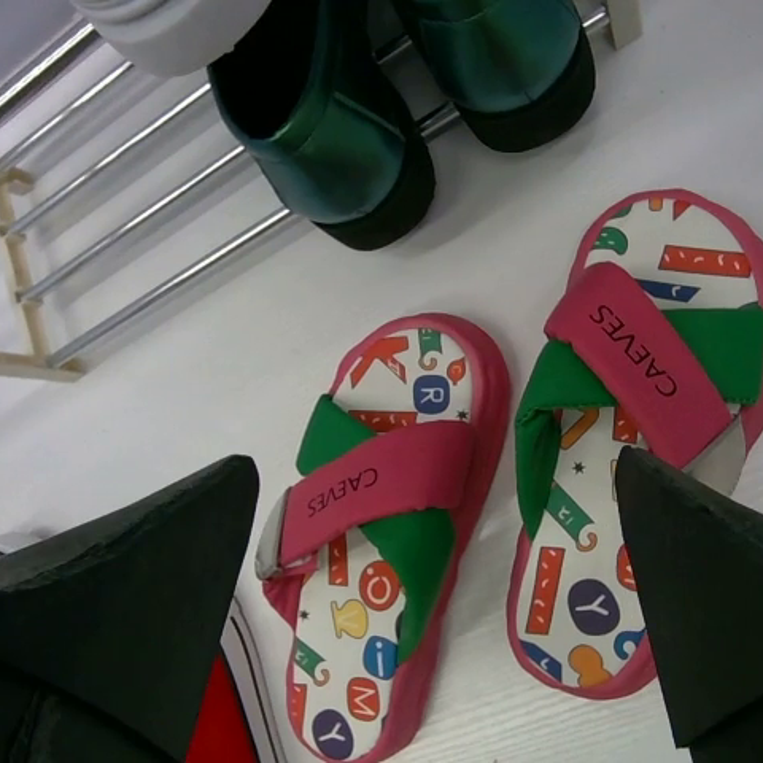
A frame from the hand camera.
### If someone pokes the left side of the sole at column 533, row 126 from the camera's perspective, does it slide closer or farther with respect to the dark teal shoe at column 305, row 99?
farther

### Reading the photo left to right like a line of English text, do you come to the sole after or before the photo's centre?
after

